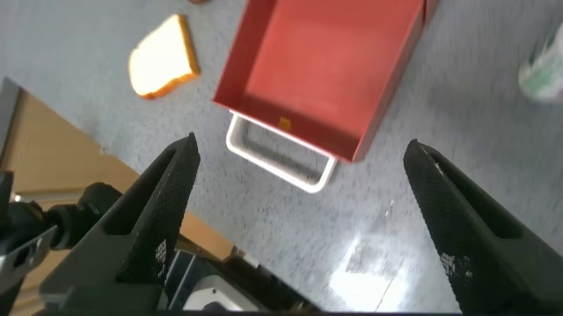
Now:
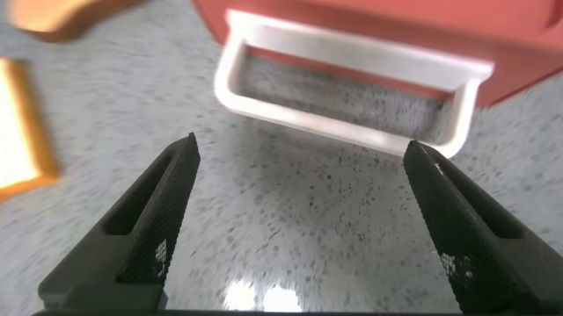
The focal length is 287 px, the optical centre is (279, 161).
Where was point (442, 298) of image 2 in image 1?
[380, 140]
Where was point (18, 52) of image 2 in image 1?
[183, 11]
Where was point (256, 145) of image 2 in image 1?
[292, 55]
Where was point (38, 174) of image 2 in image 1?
[191, 71]
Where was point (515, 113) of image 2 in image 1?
[450, 30]
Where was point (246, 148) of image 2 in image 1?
[287, 58]
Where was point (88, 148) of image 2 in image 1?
[212, 60]
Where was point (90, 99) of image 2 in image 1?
[214, 34]
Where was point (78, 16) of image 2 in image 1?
out of view
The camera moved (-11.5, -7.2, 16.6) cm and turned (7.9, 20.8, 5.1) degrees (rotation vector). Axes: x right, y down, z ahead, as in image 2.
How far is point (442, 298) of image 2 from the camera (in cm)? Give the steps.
In image 1: (380, 140)
Lens distortion: small
With the camera's turn undone = (380, 140) rotated by (-7.9, -20.8, -5.1) degrees = (271, 176)
Shift in x = 271 - 442 = -171 px
Pixels from centre = 271 - 279 = -8 px
Depth = (focal length * move right - pixels from centre * move ahead) / shift = (287 * (-11.5) - (-8) * 16.6) / (-171) = (-3300.5 - (-132.8)) / (-171) = -3167.7 / (-171) = 18.5 cm
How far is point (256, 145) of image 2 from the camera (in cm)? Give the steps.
In image 1: (292, 55)
Lens distortion: small
With the camera's turn undone = (292, 55) rotated by (-7.9, -20.8, -5.1) degrees = (178, 98)
Shift in x = 178 - 256 = -78 px
Pixels from centre = 178 - 279 = -101 px
Depth = (focal length * move right - pixels from centre * move ahead) / shift = (287 * (-11.5) - (-101) * 16.6) / (-78) = (-3300.5 - (-1676.6)) / (-78) = -1623.9 / (-78) = 20.8 cm
